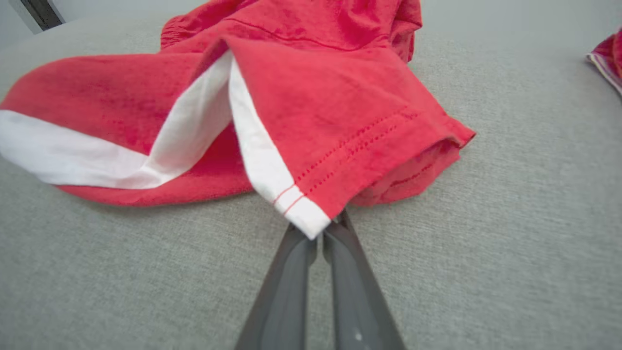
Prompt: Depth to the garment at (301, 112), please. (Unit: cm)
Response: 8.8 cm

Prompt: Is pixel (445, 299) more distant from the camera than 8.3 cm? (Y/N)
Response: Y

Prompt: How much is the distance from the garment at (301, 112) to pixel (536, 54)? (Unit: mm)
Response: 320 mm

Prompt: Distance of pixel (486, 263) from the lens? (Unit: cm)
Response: 11.5 cm

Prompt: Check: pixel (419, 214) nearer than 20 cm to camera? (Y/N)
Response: Y

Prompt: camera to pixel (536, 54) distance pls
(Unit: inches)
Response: 9.9 in

